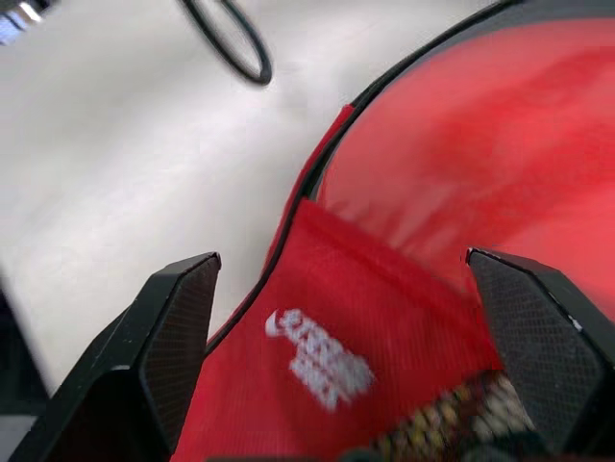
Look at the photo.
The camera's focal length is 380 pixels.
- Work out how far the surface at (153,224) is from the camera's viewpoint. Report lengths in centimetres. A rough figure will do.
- approximately 20 centimetres
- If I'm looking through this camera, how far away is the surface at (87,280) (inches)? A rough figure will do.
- approximately 8 inches
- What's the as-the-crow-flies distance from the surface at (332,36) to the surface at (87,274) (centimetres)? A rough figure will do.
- approximately 20 centimetres
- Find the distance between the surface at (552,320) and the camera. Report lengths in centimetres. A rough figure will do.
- approximately 7 centimetres
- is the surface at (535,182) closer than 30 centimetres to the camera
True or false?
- true
